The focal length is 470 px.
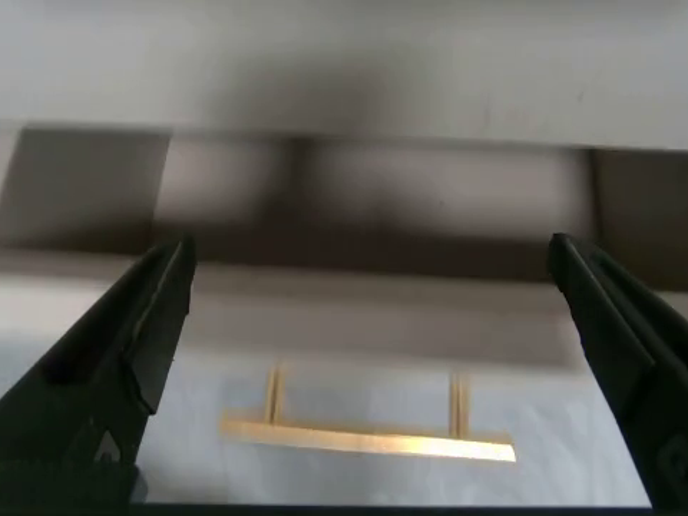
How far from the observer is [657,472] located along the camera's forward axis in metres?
0.085

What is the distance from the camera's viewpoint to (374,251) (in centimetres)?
32.4

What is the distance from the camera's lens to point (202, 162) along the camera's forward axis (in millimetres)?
344

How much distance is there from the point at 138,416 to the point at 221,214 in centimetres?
25.8

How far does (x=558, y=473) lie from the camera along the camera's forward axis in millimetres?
278

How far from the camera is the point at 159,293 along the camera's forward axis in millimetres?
101

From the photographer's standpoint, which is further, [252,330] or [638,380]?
[252,330]

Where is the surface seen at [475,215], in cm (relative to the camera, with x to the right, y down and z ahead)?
(8.9, -2.9, 32.0)

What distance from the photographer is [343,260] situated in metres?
0.325

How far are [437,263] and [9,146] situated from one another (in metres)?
0.247

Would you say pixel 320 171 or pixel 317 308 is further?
pixel 320 171

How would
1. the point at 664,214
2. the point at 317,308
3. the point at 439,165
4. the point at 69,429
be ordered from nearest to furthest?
the point at 69,429 → the point at 317,308 → the point at 664,214 → the point at 439,165

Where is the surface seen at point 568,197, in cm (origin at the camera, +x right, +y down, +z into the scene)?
(15.0, -4.1, 31.3)

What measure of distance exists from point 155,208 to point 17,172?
127mm

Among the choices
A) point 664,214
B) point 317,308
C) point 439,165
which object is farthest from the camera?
point 439,165

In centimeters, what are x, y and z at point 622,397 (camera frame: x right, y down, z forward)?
(5.6, 2.8, 9.3)

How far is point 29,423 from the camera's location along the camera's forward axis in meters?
0.067

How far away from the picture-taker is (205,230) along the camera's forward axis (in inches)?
13.22

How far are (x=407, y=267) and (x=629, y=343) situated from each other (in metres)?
0.227

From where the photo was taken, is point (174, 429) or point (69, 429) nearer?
point (69, 429)

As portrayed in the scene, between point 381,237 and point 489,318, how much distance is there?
0.162m

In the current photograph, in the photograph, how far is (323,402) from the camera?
11.86 inches

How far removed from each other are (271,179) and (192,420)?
17.3 centimetres
